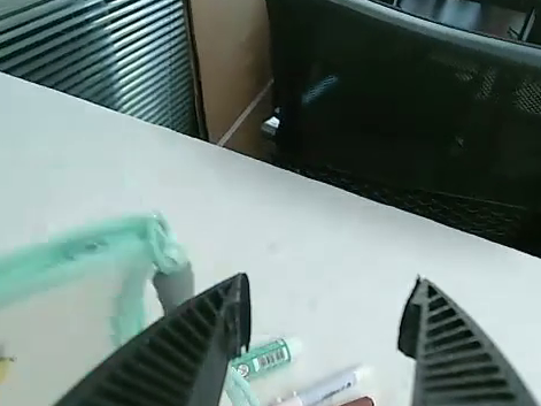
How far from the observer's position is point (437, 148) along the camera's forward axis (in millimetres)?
621

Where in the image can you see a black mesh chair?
[453, 91]

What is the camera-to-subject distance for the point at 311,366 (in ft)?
1.335

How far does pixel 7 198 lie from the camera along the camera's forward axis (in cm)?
51.9

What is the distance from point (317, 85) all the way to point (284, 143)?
16.1 cm

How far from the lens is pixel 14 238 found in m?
0.481

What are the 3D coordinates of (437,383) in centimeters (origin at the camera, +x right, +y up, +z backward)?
(2.9, -3.1, -8.9)

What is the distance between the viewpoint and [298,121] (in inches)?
29.14

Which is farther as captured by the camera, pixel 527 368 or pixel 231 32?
pixel 231 32

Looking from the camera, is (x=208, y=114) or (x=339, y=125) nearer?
(x=339, y=125)

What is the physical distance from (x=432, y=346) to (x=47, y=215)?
0.476 metres

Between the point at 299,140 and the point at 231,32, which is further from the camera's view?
the point at 231,32

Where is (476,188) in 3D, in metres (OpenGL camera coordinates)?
(0.253, 0.018, -0.635)

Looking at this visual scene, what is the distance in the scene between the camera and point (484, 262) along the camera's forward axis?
51.0cm

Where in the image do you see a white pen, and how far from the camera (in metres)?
(317, 389), 0.388 metres

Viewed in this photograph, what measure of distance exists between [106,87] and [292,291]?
78.9 cm

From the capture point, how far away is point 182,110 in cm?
132.9

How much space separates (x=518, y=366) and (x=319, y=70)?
1.274 ft

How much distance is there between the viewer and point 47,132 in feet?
1.983
